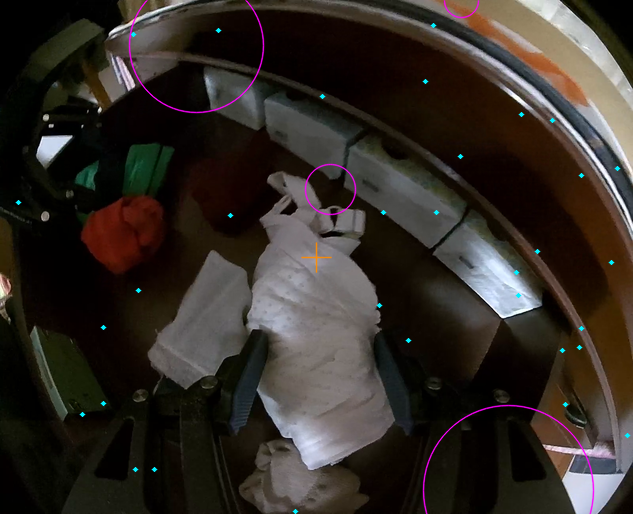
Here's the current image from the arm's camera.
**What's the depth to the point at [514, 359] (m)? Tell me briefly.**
0.125 meters, roughly.

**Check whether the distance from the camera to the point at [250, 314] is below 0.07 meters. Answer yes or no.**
No.

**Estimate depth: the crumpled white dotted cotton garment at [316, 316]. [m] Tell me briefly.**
It's roughly 0.103 meters from the lens.

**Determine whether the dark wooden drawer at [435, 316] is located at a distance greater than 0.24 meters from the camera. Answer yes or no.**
No.

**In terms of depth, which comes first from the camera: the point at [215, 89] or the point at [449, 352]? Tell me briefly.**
That's the point at [449, 352].

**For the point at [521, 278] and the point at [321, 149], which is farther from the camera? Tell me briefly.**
The point at [321, 149] is the more distant one.

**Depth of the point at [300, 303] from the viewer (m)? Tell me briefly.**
Depth: 0.108 meters.

